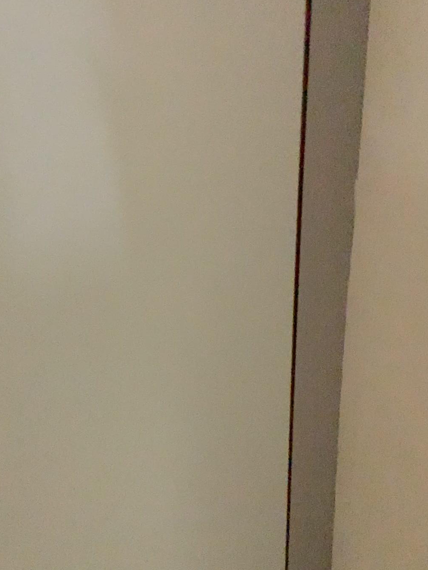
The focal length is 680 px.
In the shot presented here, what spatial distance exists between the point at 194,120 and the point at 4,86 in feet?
0.45

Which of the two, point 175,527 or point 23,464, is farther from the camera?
point 175,527

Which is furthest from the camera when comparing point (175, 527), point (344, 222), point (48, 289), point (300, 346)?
point (175, 527)

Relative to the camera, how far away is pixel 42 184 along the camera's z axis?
0.50m

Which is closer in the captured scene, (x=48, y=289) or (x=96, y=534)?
(x=48, y=289)

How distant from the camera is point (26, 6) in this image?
0.45m

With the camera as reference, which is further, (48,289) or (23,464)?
(23,464)

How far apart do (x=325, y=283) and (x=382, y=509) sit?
0.19 metres

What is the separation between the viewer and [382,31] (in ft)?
1.60

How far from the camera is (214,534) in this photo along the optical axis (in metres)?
0.68

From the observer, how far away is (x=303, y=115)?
1.71 feet

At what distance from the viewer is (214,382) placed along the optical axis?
0.60m

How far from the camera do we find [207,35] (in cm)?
48

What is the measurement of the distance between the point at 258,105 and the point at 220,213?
0.29 ft

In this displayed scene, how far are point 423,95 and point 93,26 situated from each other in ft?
0.74

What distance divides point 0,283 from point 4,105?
13 centimetres

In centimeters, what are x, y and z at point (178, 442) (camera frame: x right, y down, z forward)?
(-3, 15, 62)

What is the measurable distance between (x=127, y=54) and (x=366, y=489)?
1.34 feet

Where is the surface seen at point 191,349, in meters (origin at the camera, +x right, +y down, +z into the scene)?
(-0.02, 0.06, 0.58)

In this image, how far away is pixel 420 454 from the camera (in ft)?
1.59

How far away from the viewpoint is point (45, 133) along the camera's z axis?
48cm

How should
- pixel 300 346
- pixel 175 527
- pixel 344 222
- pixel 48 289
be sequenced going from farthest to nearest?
pixel 175 527, pixel 300 346, pixel 344 222, pixel 48 289

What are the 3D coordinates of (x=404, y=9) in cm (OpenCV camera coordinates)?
(13, -18, 45)
